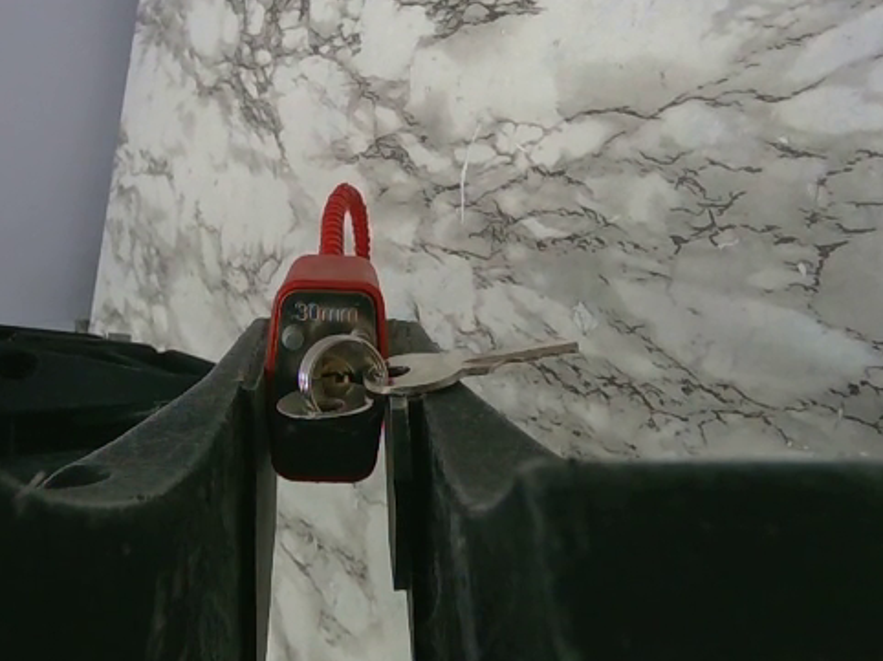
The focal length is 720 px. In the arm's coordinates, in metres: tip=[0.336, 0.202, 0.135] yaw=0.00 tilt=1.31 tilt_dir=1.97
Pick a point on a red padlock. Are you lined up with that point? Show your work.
Red padlock: pixel (328, 385)
Spot straight below the gripper: (672, 346)
Gap right in the picture: about 0.026 m (as if seen from straight overhead; perspective puts the point's pixel left of the landing spot)
Gap up in the picture: about -0.012 m
Picture right, in the arm's axes = (cos(yaw), sin(yaw)) = (cos(0.00), sin(0.00)) = (1.000, 0.000)
Picture up, in the arm's axes = (-sin(yaw), cos(yaw)) = (0.000, 1.000)
Move = gap right * picture right + gap up * picture up = 0.026 * (1.000, 0.000) + (-0.012) * (0.000, 1.000) = (0.026, -0.012) m
Target = tip + move = (0.336, 0.202) + (0.026, -0.012) = (0.362, 0.190) m
Distance to move = sqrt(0.026^2 + (-0.012)^2) = 0.029 m
Lined up (within 0.02 m)? 0.029 >= 0.02, so no
